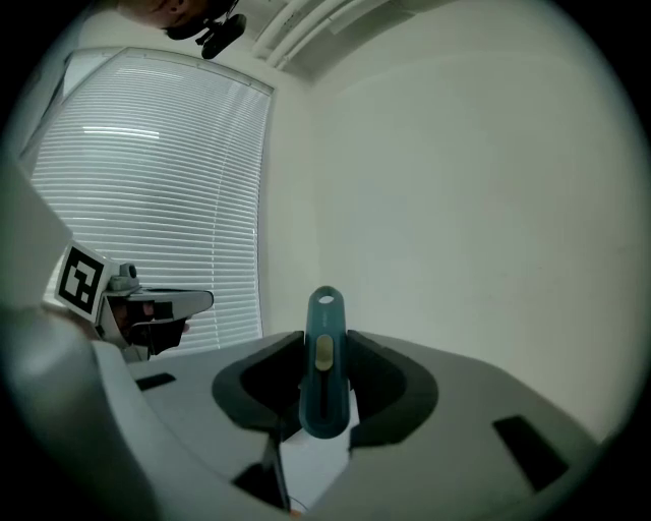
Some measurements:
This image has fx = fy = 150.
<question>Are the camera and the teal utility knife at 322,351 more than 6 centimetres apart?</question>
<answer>yep</answer>
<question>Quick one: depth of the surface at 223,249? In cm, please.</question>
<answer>46.9 centimetres</answer>
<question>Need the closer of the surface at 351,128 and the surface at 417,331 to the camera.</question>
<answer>the surface at 417,331</answer>
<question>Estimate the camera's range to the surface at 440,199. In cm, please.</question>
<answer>35.3 centimetres</answer>
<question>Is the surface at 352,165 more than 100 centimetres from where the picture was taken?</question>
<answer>nope</answer>
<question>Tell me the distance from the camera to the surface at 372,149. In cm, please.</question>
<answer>50.4 centimetres</answer>
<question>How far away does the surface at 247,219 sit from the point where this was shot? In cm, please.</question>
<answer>53.7 centimetres</answer>
